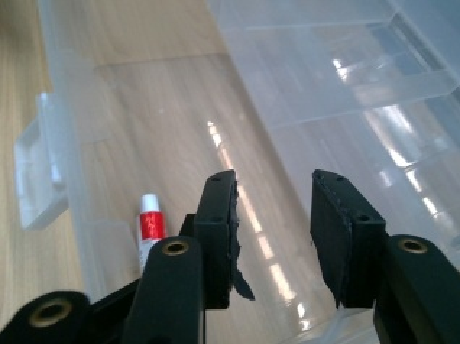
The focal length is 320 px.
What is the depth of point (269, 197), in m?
0.291
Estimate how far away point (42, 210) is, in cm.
17.9
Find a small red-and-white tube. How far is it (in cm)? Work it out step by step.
Location: (151, 223)
Edges: (139, 231), (165, 231)
Size in the image = 165 - 139 = 26 px
Actual size ≈ 1.9 cm
Depth = focal length · actual size / size in the image = 320 · 1.9 / 26 = 23.4 cm
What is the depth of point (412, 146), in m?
0.352
